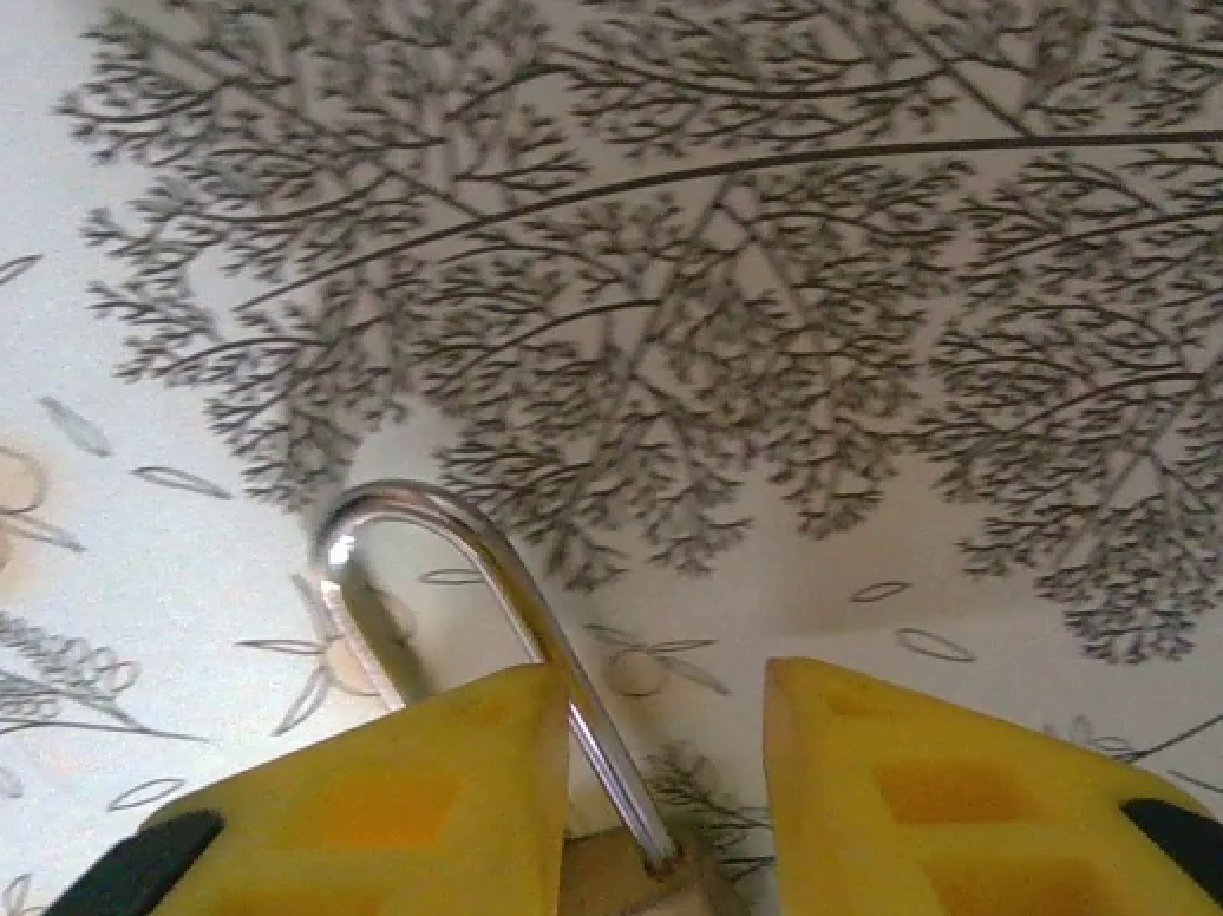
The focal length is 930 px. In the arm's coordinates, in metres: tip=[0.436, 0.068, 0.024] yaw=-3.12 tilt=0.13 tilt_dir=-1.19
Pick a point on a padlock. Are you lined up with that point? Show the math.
Padlock: at (511, 593)
Where the gripper would land: (668, 645)
Offset right in the image: about -0.017 m
Offset up in the image: about 0.007 m
Image right, in the arm's axes = (cos(yaw), sin(yaw)) = (cos(-3.12), sin(-3.12)) = (-1.000, -0.022)
Image up, in the arm's axes = (-sin(yaw), cos(yaw)) = (0.022, -1.000)
Move = offset right * image right + offset up * image up = -0.017 * (-1.000, -0.022) + 0.007 * (0.022, -1.000) = (0.017, -0.007) m
Target = tip + move = (0.436, 0.068) + (0.017, -0.007) = (0.453, 0.061) m
Length of the move = sqrt(0.017^2 + (-0.007)^2) = 0.018 m
Lined up (within 0.02 m)? 0.018 < 0.02, so yes
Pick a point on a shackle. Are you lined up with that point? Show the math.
Shackle: at (400, 492)
Where the gripper would land: (668, 645)
Offset right in the image: about -0.029 m
Offset up in the image: about 0.020 m
Image right, in the arm's axes = (cos(yaw), sin(yaw)) = (cos(-3.12), sin(-3.12)) = (-1.000, -0.022)
Image up, in the arm's axes = (-sin(yaw), cos(yaw)) = (0.022, -1.000)
Move = offset right * image right + offset up * image up = -0.029 * (-1.000, -0.022) + 0.020 * (0.022, -1.000) = (0.029, -0.019) m
Target = tip + move = (0.436, 0.068) + (0.029, -0.019) = (0.465, 0.049) m
Length of the move = sqrt(0.029^2 + (-0.019)^2) = 0.035 m
Lined up (within 0.02 m)? 0.035 >= 0.02, so no
